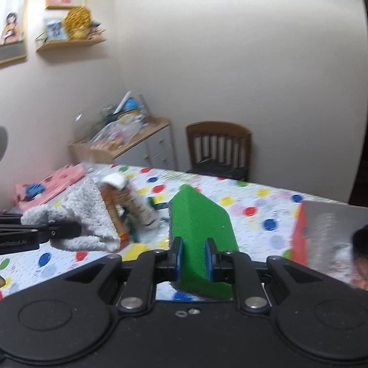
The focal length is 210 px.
Which is farther out, the sponge at (x=199, y=223) or the surface at (x=166, y=108)? Reply in plain English. -> The more distant is the surface at (x=166, y=108).
Find the distance between the surface at (x=185, y=26) and the camera. Reply in plain English. -> Looks like 991 mm.
Estimate the depth separation of the surface at (x=80, y=55) relative to the surface at (x=127, y=222). Reply in plain English. -> Just about 433 mm.
the depth at the surface at (x=184, y=85)? Reply in plain English. -> About 1203 mm.
Find out if the surface at (x=215, y=170) is farther than 2000 mm from the camera -> No.
Estimate the true distance between the surface at (x=87, y=117) and the sponge at (x=199, y=223). Reply in plain English. -> About 1123 mm.
